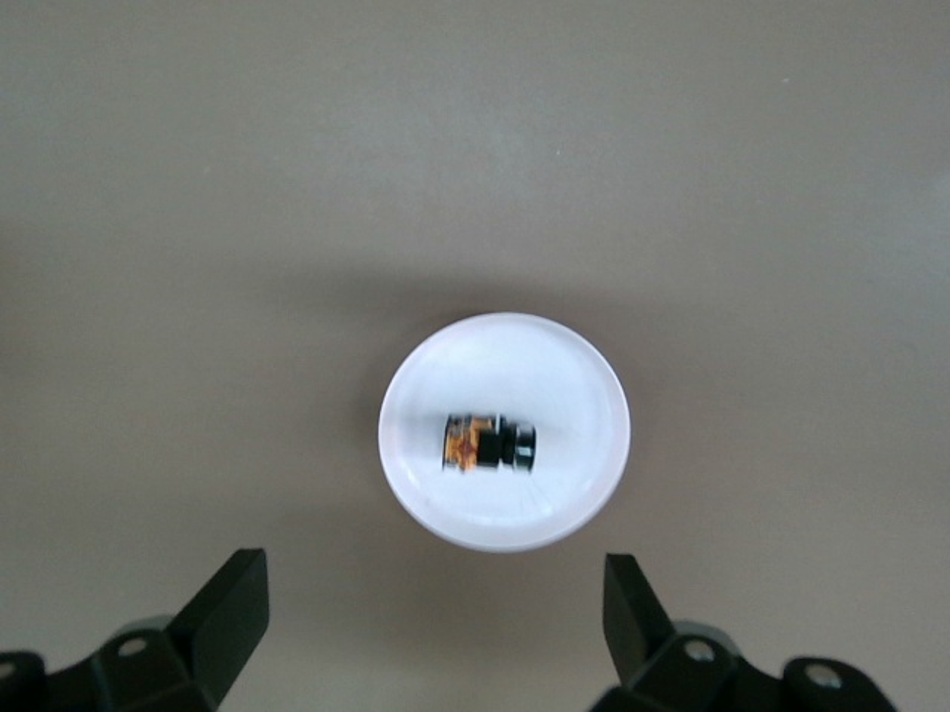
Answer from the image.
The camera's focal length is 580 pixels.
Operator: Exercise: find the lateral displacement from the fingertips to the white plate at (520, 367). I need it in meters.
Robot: 0.04 meters right
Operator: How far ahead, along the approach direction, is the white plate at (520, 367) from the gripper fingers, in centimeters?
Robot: 27 centimeters
